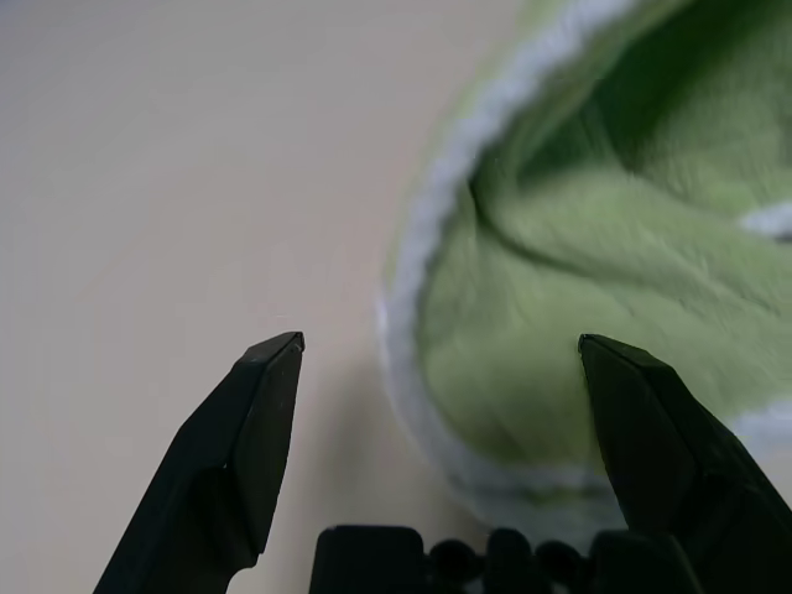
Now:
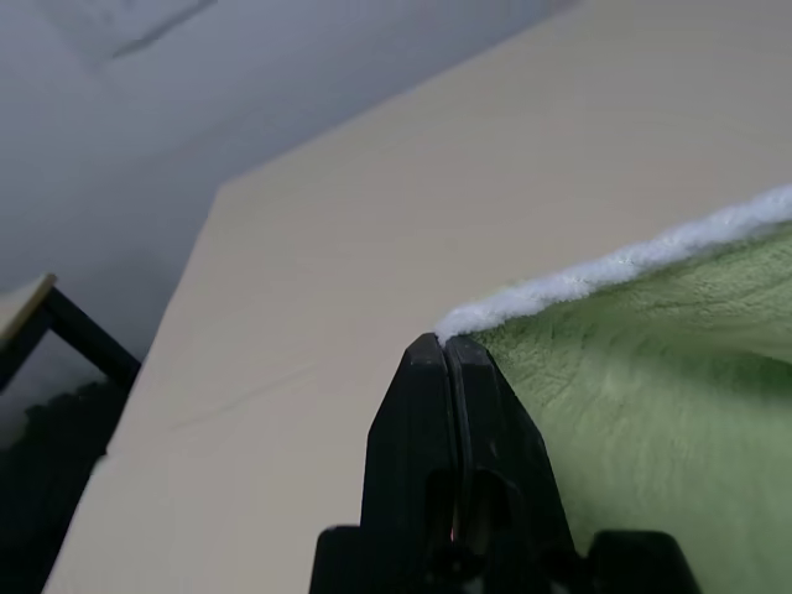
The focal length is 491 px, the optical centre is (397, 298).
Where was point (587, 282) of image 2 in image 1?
moved
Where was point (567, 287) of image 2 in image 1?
moved
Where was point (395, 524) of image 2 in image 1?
on the gripper
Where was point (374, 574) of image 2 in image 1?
on the gripper
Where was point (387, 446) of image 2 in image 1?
on the gripper
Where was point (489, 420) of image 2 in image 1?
on the gripper
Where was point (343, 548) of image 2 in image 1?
on the gripper
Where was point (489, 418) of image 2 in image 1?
on the gripper
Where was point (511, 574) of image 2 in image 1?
on the gripper
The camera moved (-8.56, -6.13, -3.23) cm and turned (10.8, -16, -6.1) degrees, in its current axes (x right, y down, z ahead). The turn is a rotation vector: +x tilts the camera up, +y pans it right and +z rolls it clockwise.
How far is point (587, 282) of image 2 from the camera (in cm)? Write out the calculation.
In image 1: it moved, so can't triangulate
Depth by eye ≈ 13.5 cm
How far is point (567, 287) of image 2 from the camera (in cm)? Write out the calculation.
In image 1: it moved, so can't triangulate
Depth by eye ≈ 13.5 cm
